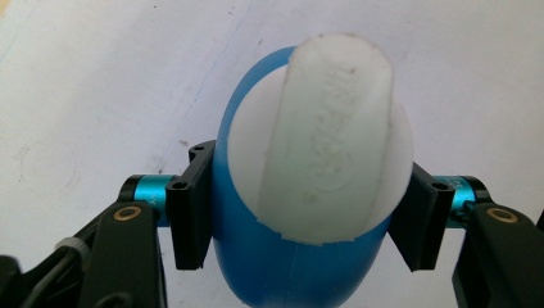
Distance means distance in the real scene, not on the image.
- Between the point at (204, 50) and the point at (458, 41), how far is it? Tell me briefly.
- Looks like 223 millimeters.
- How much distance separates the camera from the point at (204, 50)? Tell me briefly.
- 248 millimeters from the camera.
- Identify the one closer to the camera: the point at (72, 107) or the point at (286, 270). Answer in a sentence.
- The point at (286, 270) is nearer the lens.
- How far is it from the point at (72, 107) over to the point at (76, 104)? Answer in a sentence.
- The distance is about 4 millimeters.
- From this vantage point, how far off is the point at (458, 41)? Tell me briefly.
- 241 millimeters.
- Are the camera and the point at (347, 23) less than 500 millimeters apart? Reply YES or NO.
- YES
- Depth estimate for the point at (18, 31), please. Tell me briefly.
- Looks like 257 millimeters.
